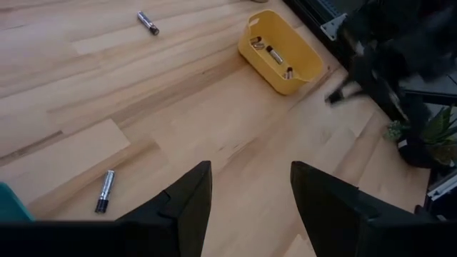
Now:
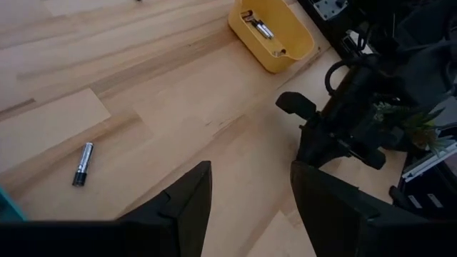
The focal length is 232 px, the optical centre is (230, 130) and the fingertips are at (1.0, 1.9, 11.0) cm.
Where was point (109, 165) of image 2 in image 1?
[129, 191]
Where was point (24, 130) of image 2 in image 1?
[53, 160]
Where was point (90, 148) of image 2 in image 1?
[111, 176]
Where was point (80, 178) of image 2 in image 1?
[102, 205]
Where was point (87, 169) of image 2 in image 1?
[108, 196]
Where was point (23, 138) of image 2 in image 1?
[51, 168]
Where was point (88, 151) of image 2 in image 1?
[110, 179]
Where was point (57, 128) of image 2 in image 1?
[82, 157]
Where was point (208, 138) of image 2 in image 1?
[223, 162]
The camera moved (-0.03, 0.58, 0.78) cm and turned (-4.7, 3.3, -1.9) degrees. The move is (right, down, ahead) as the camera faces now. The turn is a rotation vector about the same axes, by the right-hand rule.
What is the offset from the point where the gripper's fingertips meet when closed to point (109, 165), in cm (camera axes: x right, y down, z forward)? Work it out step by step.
Same point in image 1: (129, 191)
Lens distortion: small
With the camera's turn undone = (129, 191) rotated by (4.7, -3.3, 1.9) degrees = (113, 169)
Shift in x = 113 - 109 = 4 px, too small to triangulate
Depth: about 24.6 cm
Right of the camera = (x - centre x) * depth / focal length = (109 - 230) * 24.6 / 232 = -12.8 cm
Down from the camera = (y - centre y) * depth / focal length = (165 - 130) * 24.6 / 232 = 3.7 cm
From the fingertips = (right, down, depth) - fingertips = (-12.8, 3.7, 24.6) - (1.0, 1.9, 11.0) = (-13.8, 1.8, 13.6) cm
Would closing now pinch that exact spot? no
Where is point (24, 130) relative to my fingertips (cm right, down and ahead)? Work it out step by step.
Same point in image 1: (53, 160)
Lens distortion: small
With the camera's turn undone = (53, 160) rotated by (4.7, -3.3, 1.9) degrees = (31, 135)
Shift in x = 31 - 24 = 7 px, too small to triangulate
Depth: about 22.0 cm
Right of the camera: about -19.8 cm
Down from the camera: about 0.0 cm
From the fingertips = (right, down, depth) - fingertips = (-19.8, 0.0, 22.0) - (1.0, 1.9, 11.0) = (-20.8, -1.9, 11.0) cm
Would closing now pinch that exact spot? no
